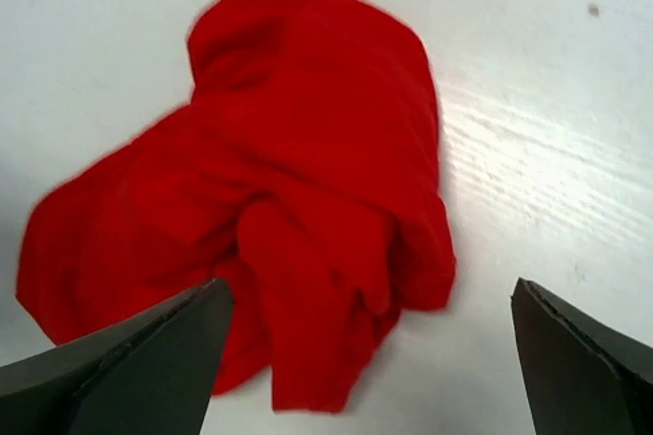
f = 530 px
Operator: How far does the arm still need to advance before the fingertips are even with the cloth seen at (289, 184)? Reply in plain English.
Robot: 9.8 cm forward.
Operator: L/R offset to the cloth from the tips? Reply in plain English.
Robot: Something like 4.4 cm left.
